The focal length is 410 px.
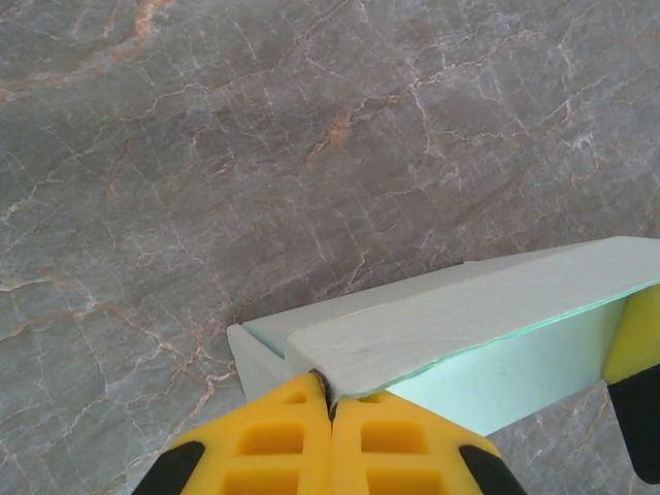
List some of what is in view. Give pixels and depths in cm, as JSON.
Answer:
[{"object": "paper box", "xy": [464, 325], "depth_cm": 9.8}]

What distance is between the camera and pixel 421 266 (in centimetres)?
25.0

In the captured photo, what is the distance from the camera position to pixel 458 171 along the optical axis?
265 millimetres

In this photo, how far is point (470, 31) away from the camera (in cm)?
27.7

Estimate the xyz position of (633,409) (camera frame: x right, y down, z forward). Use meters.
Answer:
(0.111, 0.058, 0.144)

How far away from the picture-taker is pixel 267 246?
216 millimetres

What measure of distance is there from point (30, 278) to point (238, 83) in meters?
0.14

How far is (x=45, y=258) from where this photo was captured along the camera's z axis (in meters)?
0.18

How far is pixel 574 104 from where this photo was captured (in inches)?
12.25

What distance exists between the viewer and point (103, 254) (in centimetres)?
18.7

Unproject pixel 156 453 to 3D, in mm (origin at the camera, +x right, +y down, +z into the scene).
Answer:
(-80, 97, 190)

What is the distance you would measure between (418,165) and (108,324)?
193 millimetres

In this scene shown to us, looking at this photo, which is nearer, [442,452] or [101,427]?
[442,452]

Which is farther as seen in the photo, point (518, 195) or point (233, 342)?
point (518, 195)

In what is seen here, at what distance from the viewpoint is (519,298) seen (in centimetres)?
11.1

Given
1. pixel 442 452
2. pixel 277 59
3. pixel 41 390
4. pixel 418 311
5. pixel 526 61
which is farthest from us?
pixel 526 61

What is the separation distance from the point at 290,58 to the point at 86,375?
19.2 centimetres

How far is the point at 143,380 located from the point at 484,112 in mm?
263
